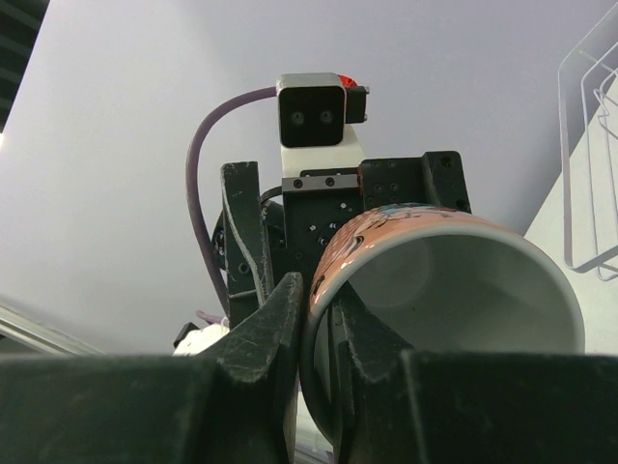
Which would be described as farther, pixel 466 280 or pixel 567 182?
pixel 567 182

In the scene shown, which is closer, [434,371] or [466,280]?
[434,371]

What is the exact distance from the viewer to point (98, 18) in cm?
73.8

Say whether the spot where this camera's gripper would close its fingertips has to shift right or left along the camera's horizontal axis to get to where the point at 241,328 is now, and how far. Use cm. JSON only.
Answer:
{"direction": "left", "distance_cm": 1.8}

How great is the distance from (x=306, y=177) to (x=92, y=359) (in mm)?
236

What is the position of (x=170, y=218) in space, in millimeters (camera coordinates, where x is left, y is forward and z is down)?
(256, 787, -24)

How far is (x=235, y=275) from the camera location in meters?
0.235

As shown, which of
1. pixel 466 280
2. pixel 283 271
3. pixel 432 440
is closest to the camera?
pixel 432 440

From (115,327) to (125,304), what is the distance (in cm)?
5.2

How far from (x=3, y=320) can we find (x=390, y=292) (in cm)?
86.9

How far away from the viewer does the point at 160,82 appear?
751 millimetres

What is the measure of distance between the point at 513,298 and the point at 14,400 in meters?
0.147

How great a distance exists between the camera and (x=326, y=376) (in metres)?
0.121

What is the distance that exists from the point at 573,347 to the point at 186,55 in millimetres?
768

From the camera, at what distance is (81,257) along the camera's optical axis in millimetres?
805

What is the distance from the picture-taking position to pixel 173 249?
0.796 meters

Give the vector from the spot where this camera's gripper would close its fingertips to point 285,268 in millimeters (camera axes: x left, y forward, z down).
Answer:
(16, 96, 3)

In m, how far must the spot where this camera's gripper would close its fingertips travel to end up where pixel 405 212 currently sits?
0.040

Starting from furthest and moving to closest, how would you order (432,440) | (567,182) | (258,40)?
(258,40)
(567,182)
(432,440)

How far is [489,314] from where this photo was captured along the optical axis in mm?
156

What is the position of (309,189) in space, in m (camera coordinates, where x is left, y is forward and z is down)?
(-0.001, 0.259, -0.026)

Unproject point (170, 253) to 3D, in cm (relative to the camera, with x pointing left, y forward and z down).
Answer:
(25.9, 79.7, 4.1)

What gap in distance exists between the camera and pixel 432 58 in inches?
28.73

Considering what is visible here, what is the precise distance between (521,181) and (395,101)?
0.276 m

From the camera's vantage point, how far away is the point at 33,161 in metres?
0.782

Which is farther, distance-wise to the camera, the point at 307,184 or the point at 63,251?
the point at 63,251

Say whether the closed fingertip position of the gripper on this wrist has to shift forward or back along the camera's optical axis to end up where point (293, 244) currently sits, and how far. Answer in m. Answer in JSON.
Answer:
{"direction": "forward", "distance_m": 0.107}
